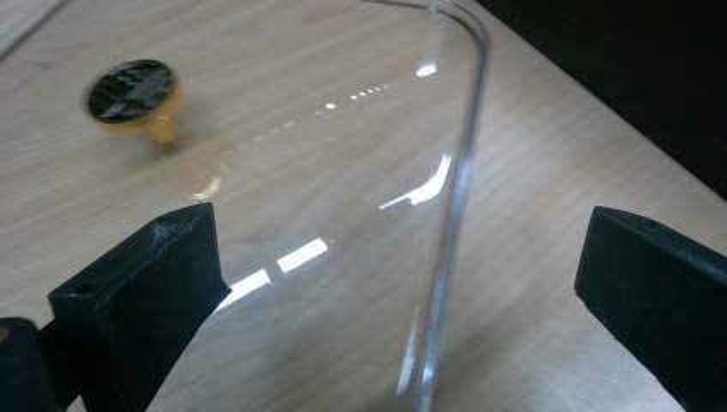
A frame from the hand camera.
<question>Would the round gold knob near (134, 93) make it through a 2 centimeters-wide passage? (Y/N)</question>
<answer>N.</answer>
